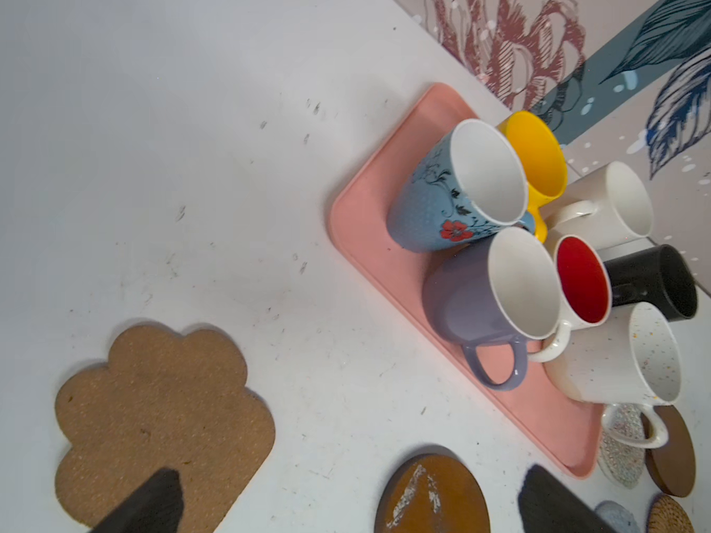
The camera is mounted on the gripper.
Question: find the forward offset of the lavender mug seen at (492, 297) from the fingertips along the gripper's pointing direction
Reply in plain English.
Answer: Looks like 16.7 cm.

Question: Left or right of the claw is the lavender mug seen at (492, 297)? Reply in plain English.
Answer: Pretty sure it's right.

